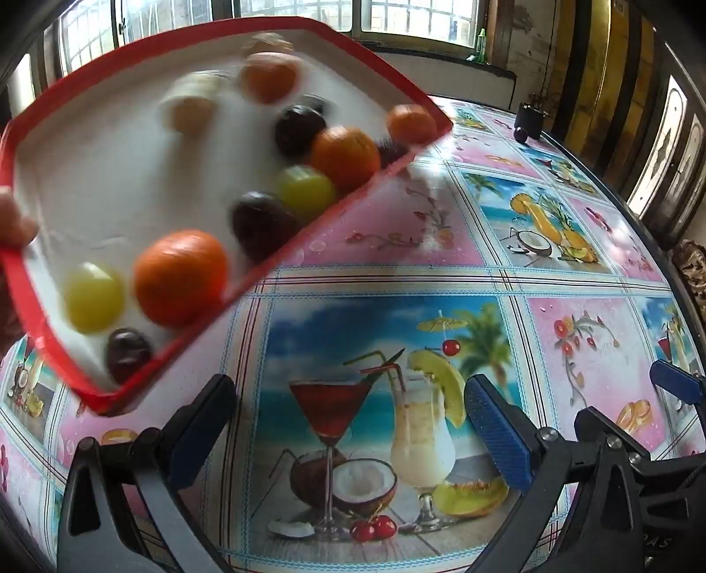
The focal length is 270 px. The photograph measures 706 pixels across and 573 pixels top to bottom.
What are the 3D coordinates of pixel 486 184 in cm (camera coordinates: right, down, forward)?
(12.8, -10.7, 21.7)

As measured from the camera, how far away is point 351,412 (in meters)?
0.105

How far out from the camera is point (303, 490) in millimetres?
84

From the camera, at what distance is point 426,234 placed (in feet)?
0.555

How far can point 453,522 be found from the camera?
73 millimetres

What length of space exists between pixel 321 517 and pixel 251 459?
0.036 m

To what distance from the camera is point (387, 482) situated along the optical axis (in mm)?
86

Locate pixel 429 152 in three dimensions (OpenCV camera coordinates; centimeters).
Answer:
(8.4, -15.5, 25.1)

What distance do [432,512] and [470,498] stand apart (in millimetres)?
17

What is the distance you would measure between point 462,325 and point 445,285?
0.086 feet

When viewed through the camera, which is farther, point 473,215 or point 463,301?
point 473,215

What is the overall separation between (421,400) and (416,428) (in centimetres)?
1.3

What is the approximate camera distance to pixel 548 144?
34.9 cm

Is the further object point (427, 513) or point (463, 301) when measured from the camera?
point (463, 301)

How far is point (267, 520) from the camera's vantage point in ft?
0.244

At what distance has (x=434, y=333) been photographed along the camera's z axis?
0.417 feet

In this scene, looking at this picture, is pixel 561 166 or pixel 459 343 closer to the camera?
pixel 459 343
